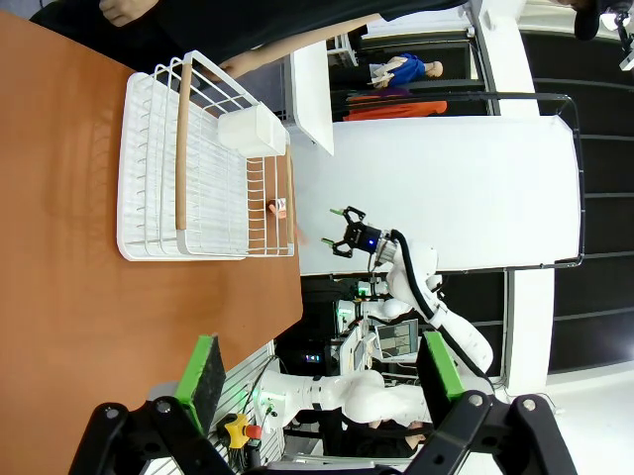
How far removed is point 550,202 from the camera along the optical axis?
5.525 ft

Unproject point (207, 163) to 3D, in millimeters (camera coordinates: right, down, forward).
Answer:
(-230, -167, 723)

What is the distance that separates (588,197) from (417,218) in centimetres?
252.3

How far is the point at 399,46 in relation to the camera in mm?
3379

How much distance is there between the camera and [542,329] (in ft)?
9.99

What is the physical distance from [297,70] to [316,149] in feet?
2.18

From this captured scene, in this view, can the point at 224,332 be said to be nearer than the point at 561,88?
Yes

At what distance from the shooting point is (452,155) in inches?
71.74

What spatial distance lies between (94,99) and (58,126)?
8.1 centimetres

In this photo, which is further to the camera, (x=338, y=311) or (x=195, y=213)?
(x=338, y=311)

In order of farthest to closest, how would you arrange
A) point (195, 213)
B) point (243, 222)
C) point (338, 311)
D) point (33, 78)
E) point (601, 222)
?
point (601, 222) > point (338, 311) > point (243, 222) > point (195, 213) > point (33, 78)

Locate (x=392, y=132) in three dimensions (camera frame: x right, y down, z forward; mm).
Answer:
(422, -615, 1903)

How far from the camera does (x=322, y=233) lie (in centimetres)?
202.3

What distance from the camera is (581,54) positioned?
2781 millimetres

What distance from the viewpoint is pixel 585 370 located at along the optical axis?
302.4 centimetres

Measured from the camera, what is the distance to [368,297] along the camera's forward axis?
2.57 meters

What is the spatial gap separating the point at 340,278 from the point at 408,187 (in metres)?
0.86

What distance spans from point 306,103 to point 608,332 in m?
3.89

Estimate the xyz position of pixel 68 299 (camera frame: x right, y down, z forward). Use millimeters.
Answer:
(-315, 72, 377)

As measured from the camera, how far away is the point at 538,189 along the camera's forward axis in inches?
66.89

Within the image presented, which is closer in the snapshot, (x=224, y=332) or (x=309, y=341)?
(x=224, y=332)

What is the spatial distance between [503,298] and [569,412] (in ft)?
4.66

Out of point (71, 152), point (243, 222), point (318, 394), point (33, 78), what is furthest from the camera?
point (318, 394)
